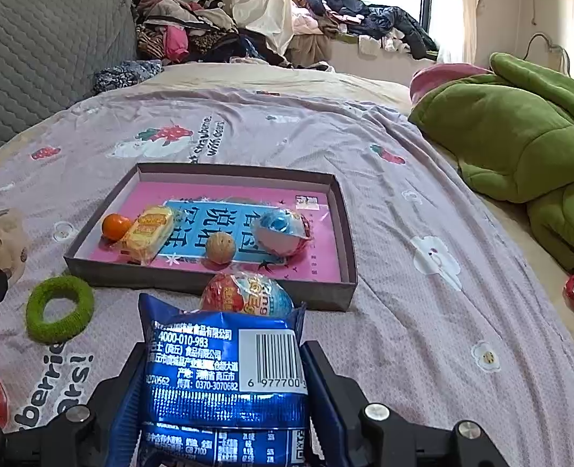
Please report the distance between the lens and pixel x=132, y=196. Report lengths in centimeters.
43.4 centimeters

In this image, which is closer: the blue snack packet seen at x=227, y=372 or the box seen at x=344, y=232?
the blue snack packet

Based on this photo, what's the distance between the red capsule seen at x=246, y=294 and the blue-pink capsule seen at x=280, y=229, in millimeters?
94 millimeters

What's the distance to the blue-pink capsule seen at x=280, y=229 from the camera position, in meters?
0.324 meters

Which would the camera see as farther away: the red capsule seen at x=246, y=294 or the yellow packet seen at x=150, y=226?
the yellow packet

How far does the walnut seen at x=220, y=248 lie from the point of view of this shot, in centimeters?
32.9 centimeters

